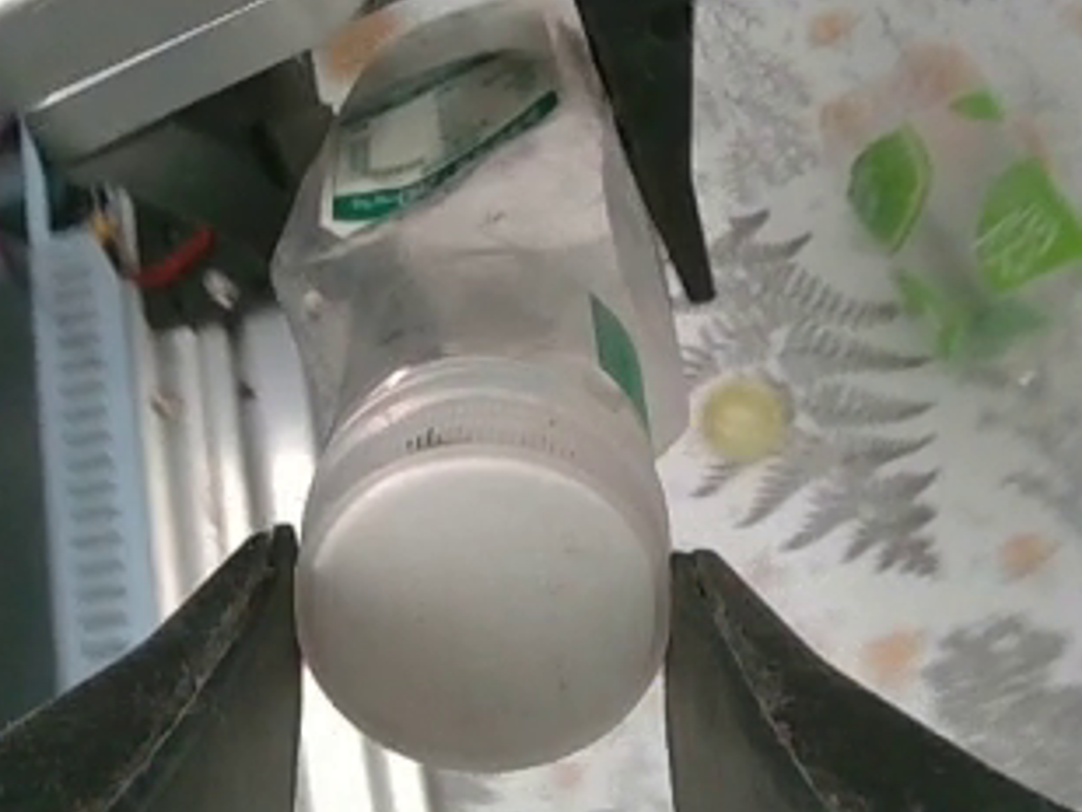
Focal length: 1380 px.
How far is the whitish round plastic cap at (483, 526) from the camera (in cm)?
14.5
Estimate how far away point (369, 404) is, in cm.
14.9
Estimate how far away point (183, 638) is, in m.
0.111
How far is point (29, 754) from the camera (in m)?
0.086
